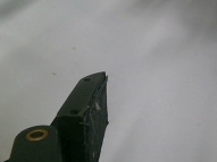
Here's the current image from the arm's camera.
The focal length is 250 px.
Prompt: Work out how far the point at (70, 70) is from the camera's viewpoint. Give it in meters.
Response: 0.203

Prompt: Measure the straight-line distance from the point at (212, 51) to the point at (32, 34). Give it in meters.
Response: 0.171

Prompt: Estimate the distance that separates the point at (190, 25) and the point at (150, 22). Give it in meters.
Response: 0.045

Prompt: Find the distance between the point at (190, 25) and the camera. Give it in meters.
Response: 0.256

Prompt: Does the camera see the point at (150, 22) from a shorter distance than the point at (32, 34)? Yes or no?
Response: No

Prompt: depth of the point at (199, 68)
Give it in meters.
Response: 0.226

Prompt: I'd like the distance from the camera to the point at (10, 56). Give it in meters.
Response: 0.202

